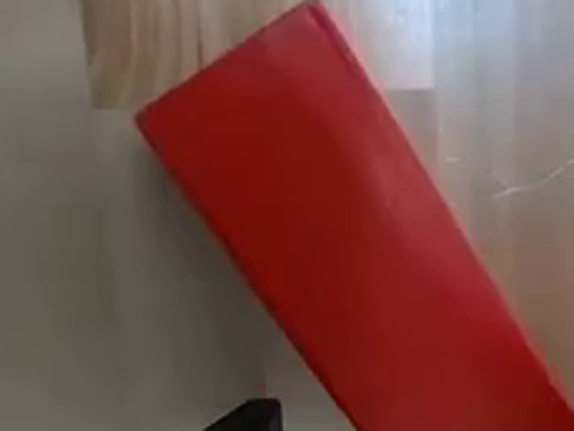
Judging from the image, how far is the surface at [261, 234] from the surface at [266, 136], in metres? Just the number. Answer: 0.011
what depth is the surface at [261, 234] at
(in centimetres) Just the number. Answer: 9.0
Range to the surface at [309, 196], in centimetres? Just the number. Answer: 9.0
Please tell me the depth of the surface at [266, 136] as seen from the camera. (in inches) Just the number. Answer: 3.5
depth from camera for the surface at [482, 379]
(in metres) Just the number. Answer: 0.092
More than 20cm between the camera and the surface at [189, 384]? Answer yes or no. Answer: no
